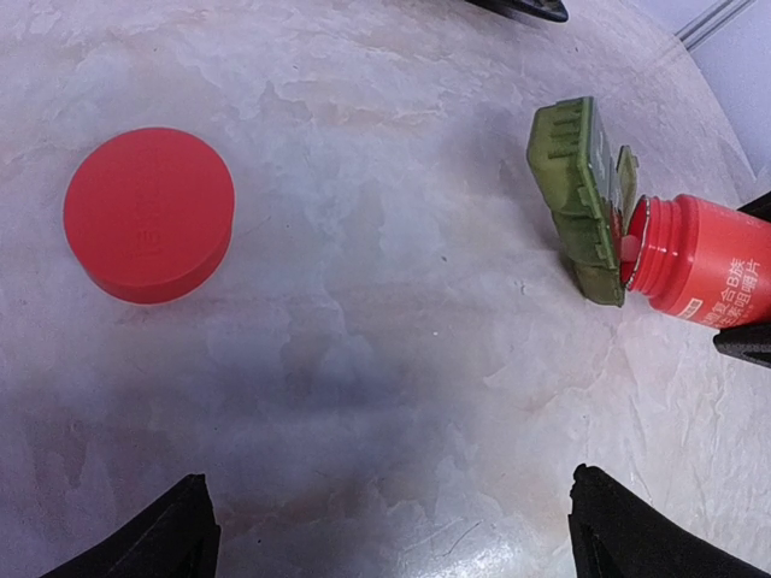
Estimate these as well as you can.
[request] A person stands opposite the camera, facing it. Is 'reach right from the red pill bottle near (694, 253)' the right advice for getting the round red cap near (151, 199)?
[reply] Yes
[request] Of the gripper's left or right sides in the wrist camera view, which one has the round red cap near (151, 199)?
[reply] Left
